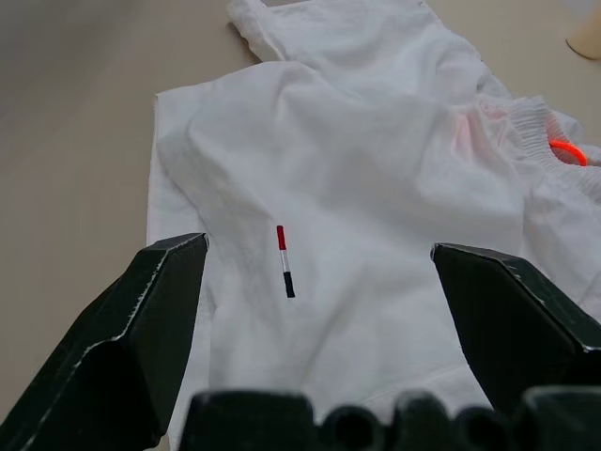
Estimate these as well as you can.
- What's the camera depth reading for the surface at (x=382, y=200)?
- 25.3 centimetres
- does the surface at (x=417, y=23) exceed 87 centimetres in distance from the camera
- no
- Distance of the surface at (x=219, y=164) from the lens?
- 23.5 centimetres
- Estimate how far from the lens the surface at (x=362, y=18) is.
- 40.2 centimetres
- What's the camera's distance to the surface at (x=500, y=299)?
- 7.2 centimetres
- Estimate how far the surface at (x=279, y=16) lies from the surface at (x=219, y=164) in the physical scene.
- 21.1 centimetres
